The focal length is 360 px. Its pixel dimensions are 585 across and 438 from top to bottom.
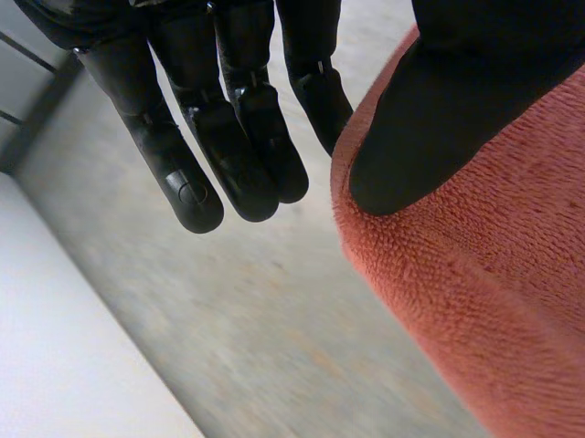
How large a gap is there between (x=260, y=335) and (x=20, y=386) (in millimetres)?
342

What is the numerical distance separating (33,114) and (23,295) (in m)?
0.764

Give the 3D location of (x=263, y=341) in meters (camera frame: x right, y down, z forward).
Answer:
(-0.049, 0.199, 0.593)

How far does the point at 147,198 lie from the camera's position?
0.835m

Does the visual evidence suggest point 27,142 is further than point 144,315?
Yes

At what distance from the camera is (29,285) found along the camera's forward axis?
0.698m

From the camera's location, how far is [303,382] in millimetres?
543

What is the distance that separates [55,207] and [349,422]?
37.37 inches

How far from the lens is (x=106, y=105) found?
3.418 ft

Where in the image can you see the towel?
(494, 302)

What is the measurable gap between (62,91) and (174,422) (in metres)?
1.119

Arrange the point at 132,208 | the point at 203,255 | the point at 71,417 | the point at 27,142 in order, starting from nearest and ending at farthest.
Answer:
the point at 71,417 < the point at 203,255 < the point at 132,208 < the point at 27,142

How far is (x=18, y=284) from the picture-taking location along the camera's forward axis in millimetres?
686

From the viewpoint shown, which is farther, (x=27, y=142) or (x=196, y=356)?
(x=27, y=142)

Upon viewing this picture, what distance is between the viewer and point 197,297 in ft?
2.234

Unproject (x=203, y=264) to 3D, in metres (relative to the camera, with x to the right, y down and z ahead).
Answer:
(-0.176, 0.082, 0.701)

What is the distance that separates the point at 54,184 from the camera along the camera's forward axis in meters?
1.032

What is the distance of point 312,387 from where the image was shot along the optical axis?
53.5 cm
